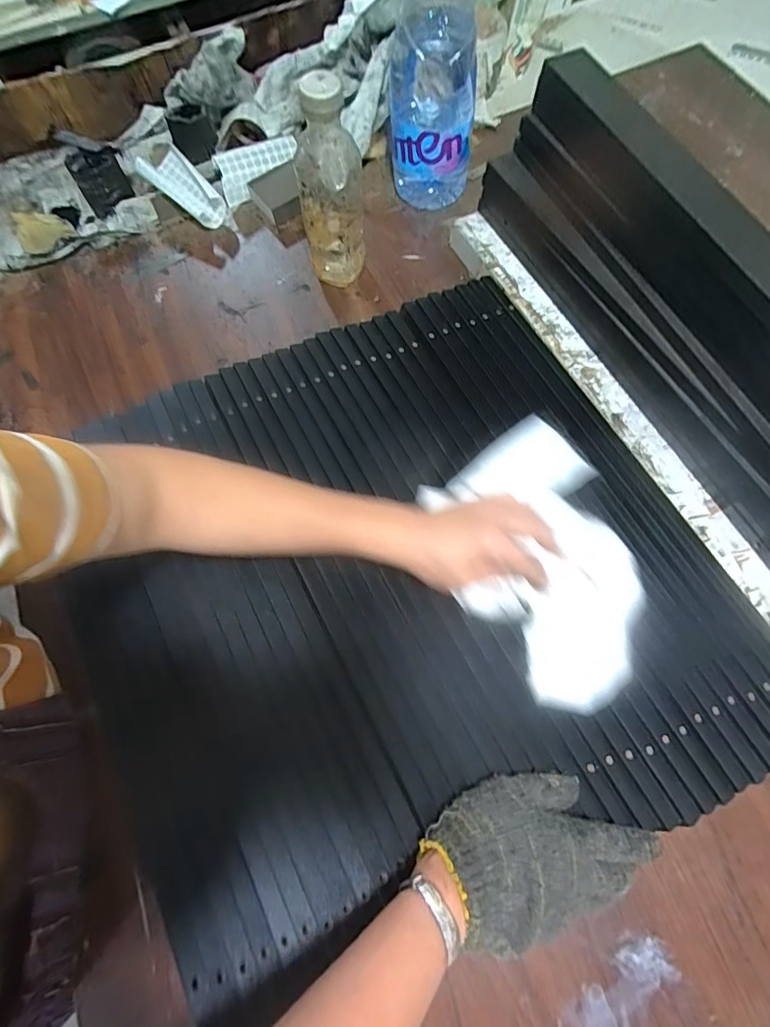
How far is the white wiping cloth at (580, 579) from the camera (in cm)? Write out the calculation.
Edge pixels: (488, 445), (603, 709)
True size ≈ 24.7 cm
Size in pixels = √((603 - 488)² + (709 - 445)²) = 288 px
Focal length ≈ 470 px
Depth = focal length · true size / size in pixels = 470 · 24.7 / 288 = 40.3 cm
